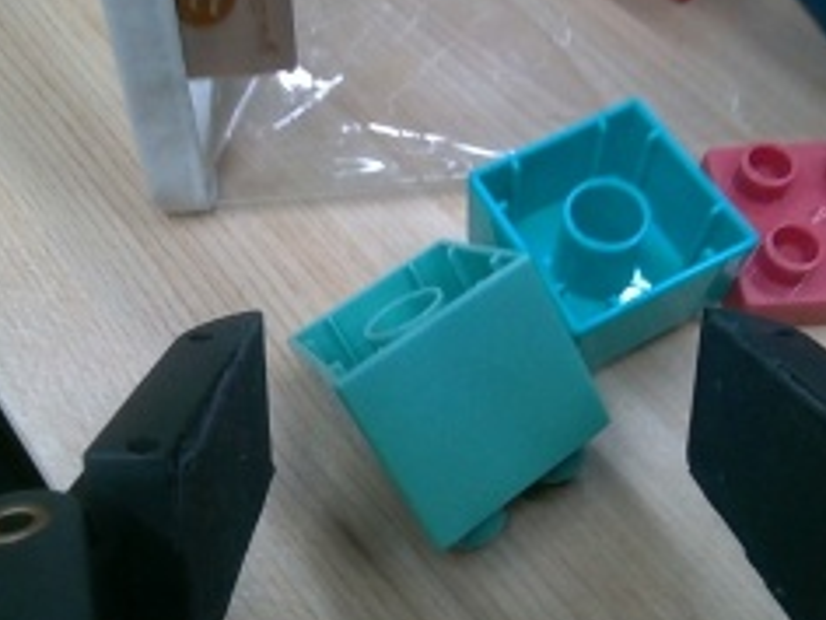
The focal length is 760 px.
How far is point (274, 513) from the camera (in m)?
0.119
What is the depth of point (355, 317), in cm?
12.1
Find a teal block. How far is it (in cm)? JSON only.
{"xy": [446, 355], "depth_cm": 9.8}
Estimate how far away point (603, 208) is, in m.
0.118
